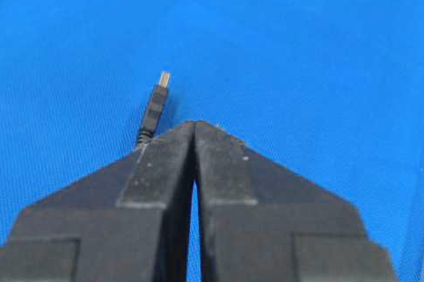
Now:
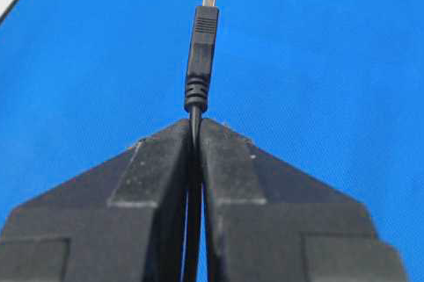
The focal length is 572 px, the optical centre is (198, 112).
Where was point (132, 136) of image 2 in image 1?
[95, 82]
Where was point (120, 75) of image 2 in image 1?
[93, 29]
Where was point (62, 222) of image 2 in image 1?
on the gripper
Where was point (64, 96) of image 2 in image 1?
[35, 35]
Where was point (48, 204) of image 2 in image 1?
on the gripper
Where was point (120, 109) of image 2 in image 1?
[87, 57]
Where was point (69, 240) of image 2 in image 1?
on the gripper
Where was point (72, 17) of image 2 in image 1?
out of view
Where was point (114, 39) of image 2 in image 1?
out of view
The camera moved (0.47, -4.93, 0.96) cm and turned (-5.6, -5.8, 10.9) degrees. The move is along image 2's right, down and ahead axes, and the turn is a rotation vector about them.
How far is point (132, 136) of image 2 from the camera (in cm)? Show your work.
Match in image 1: (95, 82)
Lens distortion: small
With the camera's turn undone = (95, 82) rotated by (5.6, 5.8, -10.9) degrees = (144, 41)
Shift in y = 41 - 136 = -95 px
Pixels from centre = 41 - 112 = -71 px
Depth = (focal length * move down - pixels from centre * move ahead) / shift = (572 * (-4.93) - (-71) * 0.96) / (-95) = (-2819.96 - (-68.16)) / (-95) = -2751.8 / (-95) = 29.0 cm
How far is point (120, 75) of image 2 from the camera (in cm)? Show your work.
Match in image 1: (93, 29)
Lens distortion: small
With the camera's turn undone = (93, 29) rotated by (5.6, 5.8, -10.9) degrees = (131, -11)
Shift in y = -11 - 75 = -86 px
Pixels from centre = -11 - 112 = -123 px
Depth = (focal length * move down - pixels from centre * move ahead) / shift = (572 * (-4.93) - (-123) * 0.96) / (-86) = (-2819.96 - (-118.08)) / (-86) = -2701.88 / (-86) = 31.4 cm
